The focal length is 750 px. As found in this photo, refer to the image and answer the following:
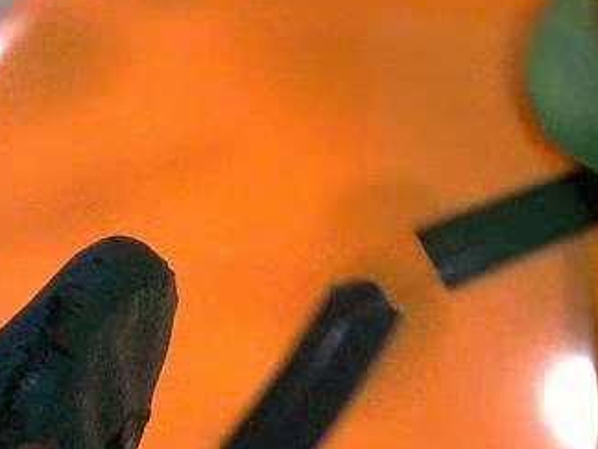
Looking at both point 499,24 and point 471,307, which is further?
point 499,24

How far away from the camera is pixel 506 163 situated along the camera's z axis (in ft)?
0.576

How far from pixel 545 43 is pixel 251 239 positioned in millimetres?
91

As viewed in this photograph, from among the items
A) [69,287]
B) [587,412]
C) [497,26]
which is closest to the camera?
[69,287]

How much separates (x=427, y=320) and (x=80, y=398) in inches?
3.80

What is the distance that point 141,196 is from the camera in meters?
0.177

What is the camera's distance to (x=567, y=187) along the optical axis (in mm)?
170

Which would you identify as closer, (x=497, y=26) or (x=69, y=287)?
(x=69, y=287)

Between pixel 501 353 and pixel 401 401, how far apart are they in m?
0.023

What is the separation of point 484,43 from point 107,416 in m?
0.149

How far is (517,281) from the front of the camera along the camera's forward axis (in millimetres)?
159

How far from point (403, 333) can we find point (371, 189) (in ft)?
0.120

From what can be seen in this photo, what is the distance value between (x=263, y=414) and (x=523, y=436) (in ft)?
0.166

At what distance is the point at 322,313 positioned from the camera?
15.9 cm

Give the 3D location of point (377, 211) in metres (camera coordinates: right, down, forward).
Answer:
(0.018, -0.003, 0.172)

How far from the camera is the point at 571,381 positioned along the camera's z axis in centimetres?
14.6

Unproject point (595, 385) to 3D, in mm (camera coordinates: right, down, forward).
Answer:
(59, 32, 145)

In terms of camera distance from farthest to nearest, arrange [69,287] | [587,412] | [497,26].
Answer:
1. [497,26]
2. [587,412]
3. [69,287]

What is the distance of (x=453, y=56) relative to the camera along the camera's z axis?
19.3 centimetres

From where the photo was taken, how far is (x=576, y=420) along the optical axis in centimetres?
14.1

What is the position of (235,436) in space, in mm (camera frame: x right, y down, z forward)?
(-12, 41, 146)

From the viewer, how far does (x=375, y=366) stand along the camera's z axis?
0.499 feet

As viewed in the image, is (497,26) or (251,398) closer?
(251,398)
